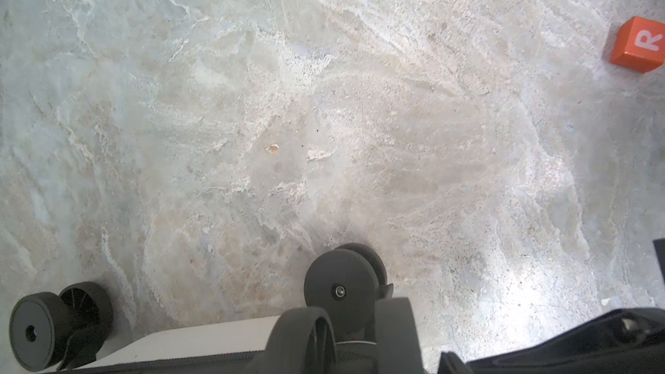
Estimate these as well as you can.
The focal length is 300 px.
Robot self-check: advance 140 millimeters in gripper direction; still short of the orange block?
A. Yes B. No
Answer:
A
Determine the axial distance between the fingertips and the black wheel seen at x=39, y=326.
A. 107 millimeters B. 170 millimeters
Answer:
A
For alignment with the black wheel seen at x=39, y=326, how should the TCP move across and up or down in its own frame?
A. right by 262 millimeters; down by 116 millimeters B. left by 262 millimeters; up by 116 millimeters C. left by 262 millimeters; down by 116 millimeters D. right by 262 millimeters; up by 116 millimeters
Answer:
C
